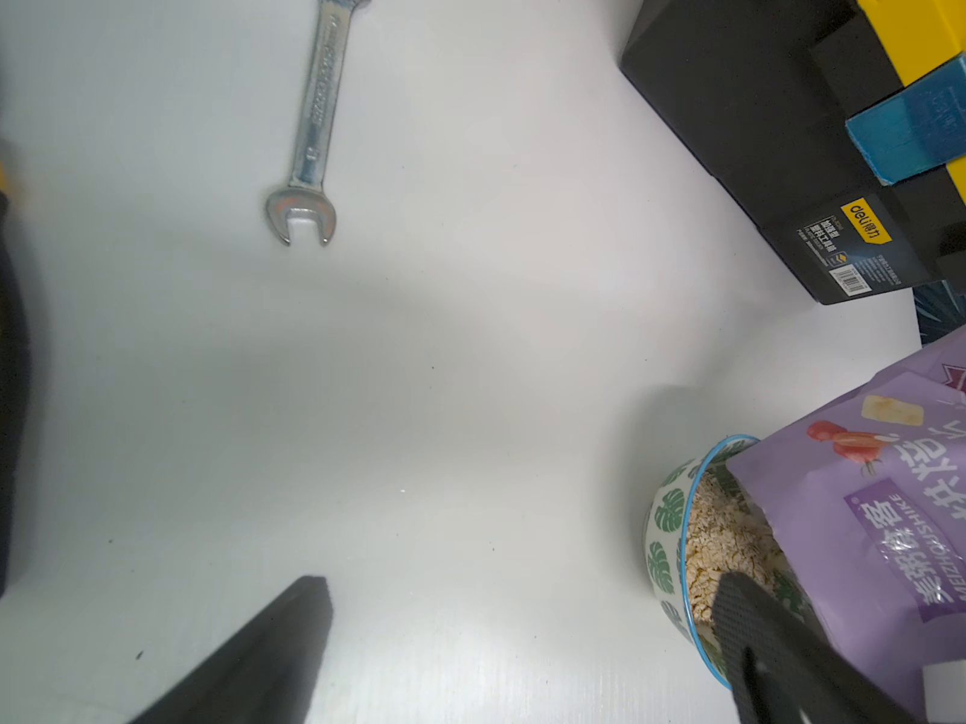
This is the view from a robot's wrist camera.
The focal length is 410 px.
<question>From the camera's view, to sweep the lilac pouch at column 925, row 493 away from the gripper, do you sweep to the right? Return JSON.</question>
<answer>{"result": "yes"}</answer>
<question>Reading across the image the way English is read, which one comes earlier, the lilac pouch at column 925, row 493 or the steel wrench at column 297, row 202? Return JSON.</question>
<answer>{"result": "the steel wrench"}</answer>
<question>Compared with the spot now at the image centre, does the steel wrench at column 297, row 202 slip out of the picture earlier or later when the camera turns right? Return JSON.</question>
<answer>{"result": "earlier"}</answer>
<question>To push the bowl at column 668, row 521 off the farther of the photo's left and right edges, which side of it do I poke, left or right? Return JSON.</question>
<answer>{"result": "right"}</answer>
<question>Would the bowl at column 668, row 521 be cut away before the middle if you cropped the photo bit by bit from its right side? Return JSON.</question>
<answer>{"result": "yes"}</answer>
